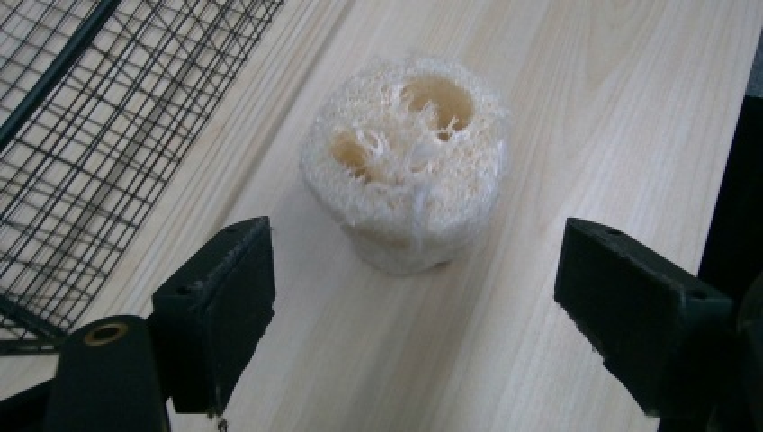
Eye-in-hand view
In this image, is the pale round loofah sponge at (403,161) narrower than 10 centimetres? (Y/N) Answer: Y
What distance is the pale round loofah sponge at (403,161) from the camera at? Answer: 10.7 centimetres
